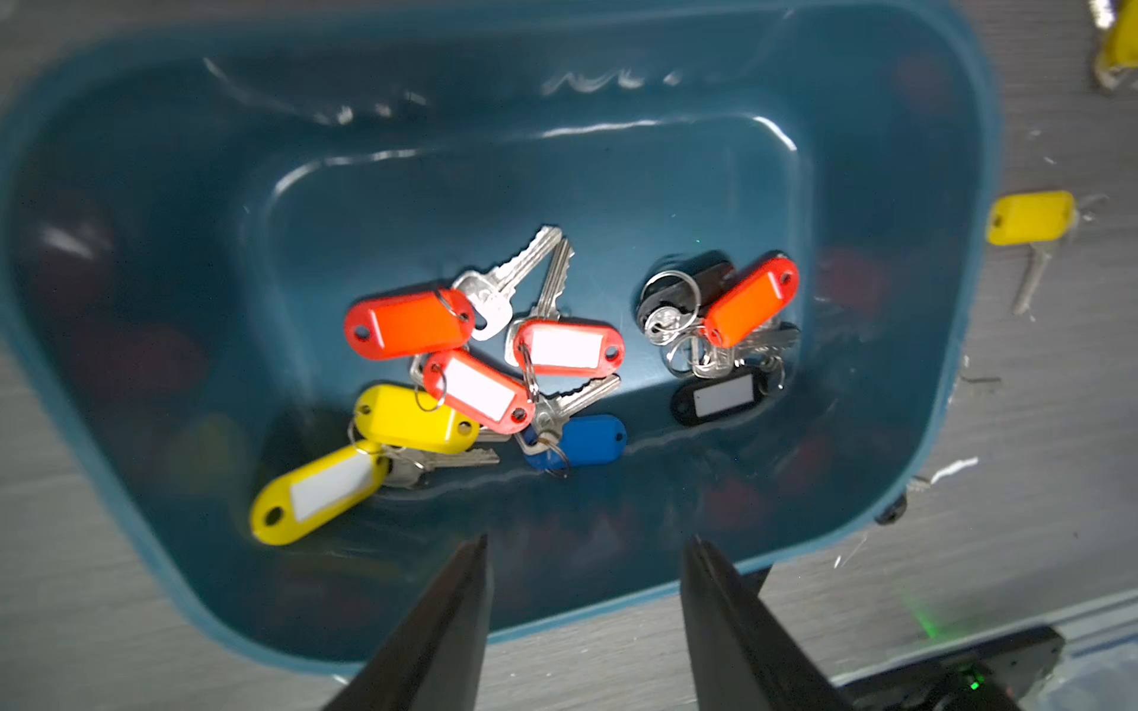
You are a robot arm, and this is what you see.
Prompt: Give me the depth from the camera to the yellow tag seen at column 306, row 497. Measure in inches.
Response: 5.5 in

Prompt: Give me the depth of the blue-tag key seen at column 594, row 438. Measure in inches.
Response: 7.0 in

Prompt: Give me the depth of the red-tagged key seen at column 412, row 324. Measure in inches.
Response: 5.8 in

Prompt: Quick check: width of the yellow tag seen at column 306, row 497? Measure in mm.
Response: 21 mm

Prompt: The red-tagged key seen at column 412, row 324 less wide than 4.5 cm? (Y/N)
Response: Y

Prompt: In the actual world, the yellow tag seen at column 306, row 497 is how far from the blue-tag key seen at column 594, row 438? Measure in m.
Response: 0.111 m

